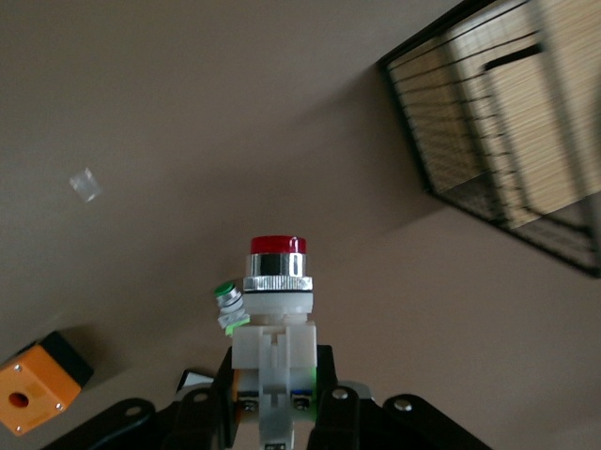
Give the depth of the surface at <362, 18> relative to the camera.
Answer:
367 millimeters
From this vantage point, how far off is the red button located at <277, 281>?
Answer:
150 millimeters
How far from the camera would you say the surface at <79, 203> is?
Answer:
410 millimeters
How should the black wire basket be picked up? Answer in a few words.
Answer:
Grip it by the rim.
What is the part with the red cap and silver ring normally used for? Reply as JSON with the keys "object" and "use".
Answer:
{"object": "push button or indicator light", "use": "controlling a machine or showing its status"}
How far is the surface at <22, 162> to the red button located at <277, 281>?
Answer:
397 millimeters
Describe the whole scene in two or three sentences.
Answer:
A black gripper at the bottom of the view is at a white part topped with a silver ring and a red cap, with a smaller green-topped part beside it. An orange and black block lies at the lower left, and a small clear piece lies on the plain brownish surface. A black wire basket with light wood-toned material showing through it is at the upper right.
